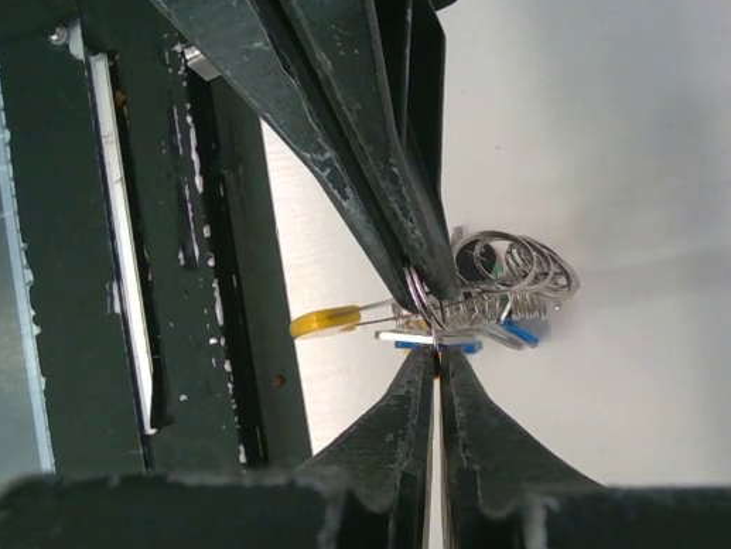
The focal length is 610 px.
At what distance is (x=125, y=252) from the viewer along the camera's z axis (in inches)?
15.10

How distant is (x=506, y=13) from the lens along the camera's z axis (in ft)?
1.117

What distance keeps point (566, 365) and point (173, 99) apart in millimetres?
279

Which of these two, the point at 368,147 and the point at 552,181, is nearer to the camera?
the point at 368,147

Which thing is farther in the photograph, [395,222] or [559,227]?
[559,227]

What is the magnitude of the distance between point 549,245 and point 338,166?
0.230 metres

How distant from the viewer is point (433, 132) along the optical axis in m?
0.160

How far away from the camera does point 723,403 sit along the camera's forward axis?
0.306 metres

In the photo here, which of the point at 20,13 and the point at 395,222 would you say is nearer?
the point at 395,222

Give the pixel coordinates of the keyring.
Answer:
(525, 266)

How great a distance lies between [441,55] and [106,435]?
317mm

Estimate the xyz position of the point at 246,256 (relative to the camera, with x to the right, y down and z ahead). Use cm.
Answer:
(-7.0, -1.1, 37.9)

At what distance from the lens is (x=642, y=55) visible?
1.057 ft

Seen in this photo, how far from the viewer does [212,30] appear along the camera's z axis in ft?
0.391

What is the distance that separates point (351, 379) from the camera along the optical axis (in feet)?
1.159

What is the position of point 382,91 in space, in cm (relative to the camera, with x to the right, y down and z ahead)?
(0.4, -3.6, 12.2)

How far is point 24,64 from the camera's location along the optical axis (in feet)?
1.318

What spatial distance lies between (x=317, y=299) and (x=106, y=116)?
0.170 meters
